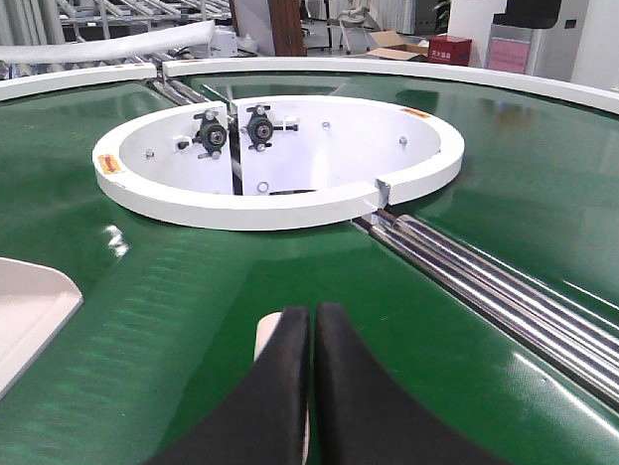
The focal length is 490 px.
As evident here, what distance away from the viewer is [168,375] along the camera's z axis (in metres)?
0.422

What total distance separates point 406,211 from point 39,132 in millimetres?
772

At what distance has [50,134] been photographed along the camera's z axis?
99.1 cm

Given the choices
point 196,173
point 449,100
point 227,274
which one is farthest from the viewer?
point 449,100

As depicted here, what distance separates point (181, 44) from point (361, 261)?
1.562 meters

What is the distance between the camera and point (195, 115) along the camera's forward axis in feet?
3.363

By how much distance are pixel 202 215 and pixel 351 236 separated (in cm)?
19.4

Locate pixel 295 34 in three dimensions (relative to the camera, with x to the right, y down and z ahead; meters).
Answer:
(-0.056, -0.811, 1.992)

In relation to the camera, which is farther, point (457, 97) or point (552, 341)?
point (457, 97)

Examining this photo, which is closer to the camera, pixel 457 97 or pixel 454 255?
pixel 454 255

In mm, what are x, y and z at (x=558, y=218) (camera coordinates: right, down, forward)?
(345, -20, 687)

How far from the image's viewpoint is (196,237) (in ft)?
2.049

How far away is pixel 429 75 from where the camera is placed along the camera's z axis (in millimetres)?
1515

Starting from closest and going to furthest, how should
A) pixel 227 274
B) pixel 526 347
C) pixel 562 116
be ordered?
pixel 526 347 < pixel 227 274 < pixel 562 116

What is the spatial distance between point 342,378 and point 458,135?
2.801 ft

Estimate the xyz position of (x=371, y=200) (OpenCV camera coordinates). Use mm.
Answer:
(84, -44, 667)

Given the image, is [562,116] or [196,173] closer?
[196,173]

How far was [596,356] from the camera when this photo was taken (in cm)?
44.4

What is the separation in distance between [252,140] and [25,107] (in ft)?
1.833

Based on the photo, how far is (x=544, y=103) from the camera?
4.067 feet

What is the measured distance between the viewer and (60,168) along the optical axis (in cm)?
83.0

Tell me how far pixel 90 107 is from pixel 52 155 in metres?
0.340

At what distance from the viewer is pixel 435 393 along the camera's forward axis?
1.334ft
